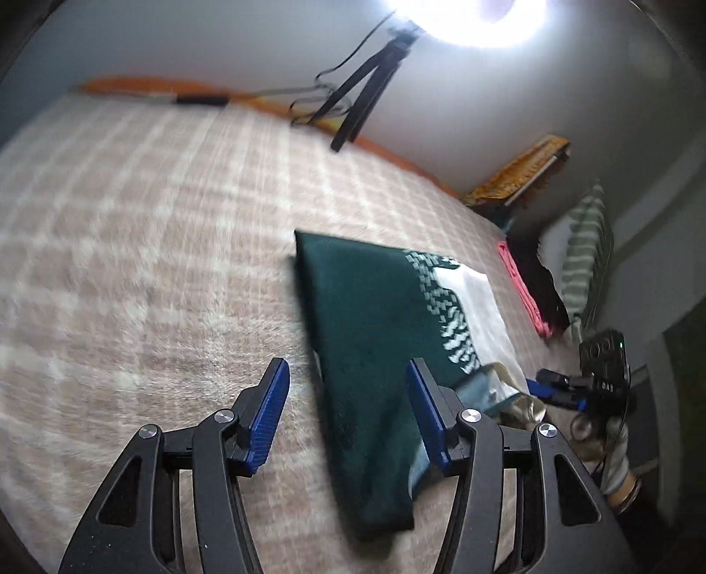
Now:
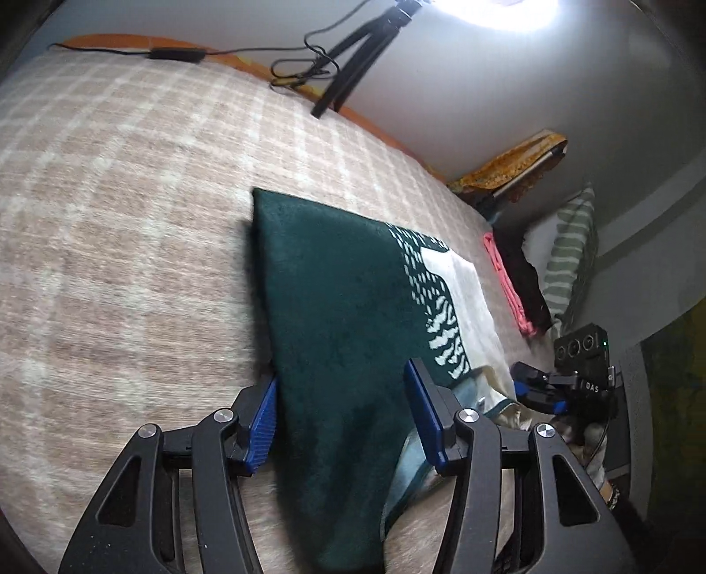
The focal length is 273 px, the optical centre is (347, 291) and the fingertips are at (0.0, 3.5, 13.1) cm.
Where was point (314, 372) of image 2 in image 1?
[347, 374]
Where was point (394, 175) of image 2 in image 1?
[409, 198]
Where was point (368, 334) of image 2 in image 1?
[390, 341]
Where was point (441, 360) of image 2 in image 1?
[454, 358]
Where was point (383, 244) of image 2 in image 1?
[401, 268]
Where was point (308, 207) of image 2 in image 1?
[338, 243]
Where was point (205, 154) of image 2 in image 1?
[249, 199]
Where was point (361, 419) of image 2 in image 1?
[385, 411]
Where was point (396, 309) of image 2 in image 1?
[414, 320]
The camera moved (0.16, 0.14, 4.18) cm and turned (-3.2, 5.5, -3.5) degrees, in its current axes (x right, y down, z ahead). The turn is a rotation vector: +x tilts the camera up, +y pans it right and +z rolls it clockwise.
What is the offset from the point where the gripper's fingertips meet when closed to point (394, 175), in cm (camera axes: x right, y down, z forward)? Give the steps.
In image 1: (409, 198)
Lens distortion: too large to triangulate
Depth ≈ 31.9 cm
Right of the camera ≈ 5.9 cm
Down from the camera ≈ -14.8 cm
Offset = (right, down, depth) − fingertips = (5.9, -14.8, 31.9) − (0.0, 3.5, 13.1) = (5.9, -18.3, 18.8) cm
Is that point where the fingertips would close? no
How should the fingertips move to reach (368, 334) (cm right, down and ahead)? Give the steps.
In image 1: (390, 341)
Lens distortion: small
Corrected for the turn = (390, 341) rotated by (3.2, -5.5, 3.5) degrees = (361, 327)
Shift in x = 361 − 368 = -7 px, too small to triangulate
Depth ≈ 13.4 cm
Right of the camera = (x − centre x) × depth ÷ focal length = (368 − 347) × 13.4 ÷ 273 = 1.0 cm
Down from the camera = (y − centre y) × depth ÷ focal length = (334 − 291) × 13.4 ÷ 273 = 2.1 cm
Offset = (right, down, depth) − fingertips = (1.0, 2.1, 13.4) − (0.0, 3.5, 13.1) = (1.0, -1.4, 0.3) cm
Is that point where the fingertips would close? maybe
